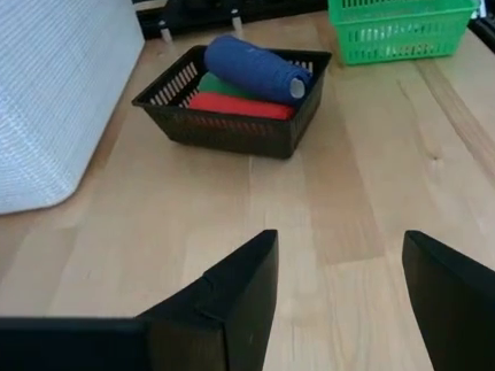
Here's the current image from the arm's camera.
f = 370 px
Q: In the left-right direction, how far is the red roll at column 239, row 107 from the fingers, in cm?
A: Left by 6.8cm.
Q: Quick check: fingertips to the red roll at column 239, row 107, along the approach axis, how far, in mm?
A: Around 239mm.
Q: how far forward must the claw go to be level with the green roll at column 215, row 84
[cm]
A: Around 27.8cm.
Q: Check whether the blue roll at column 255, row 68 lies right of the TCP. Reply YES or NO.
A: NO.
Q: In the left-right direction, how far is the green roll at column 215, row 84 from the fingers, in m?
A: Left by 0.097m.
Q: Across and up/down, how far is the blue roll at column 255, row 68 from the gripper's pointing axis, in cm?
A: Left by 5.2cm; up by 3.8cm.
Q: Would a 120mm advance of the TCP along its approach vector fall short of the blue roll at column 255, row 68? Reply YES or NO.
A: YES.
